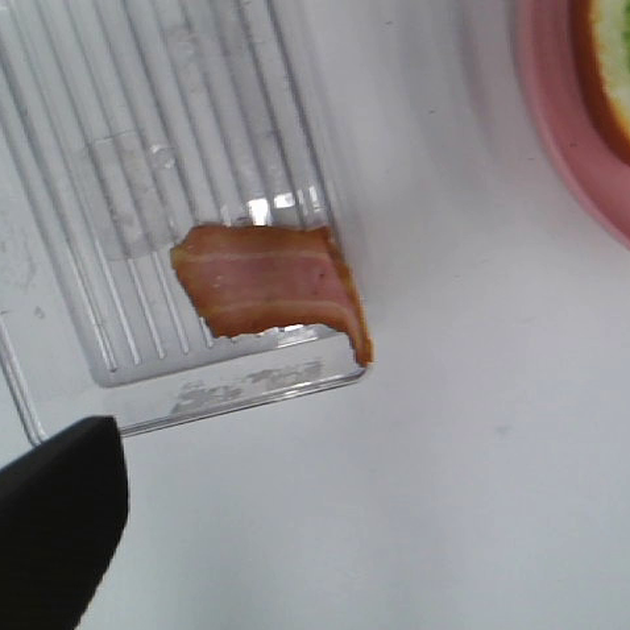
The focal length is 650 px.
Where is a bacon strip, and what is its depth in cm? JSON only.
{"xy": [252, 280], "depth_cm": 28.2}
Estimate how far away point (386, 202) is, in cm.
28.7
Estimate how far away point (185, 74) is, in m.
0.28
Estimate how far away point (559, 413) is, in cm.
30.4
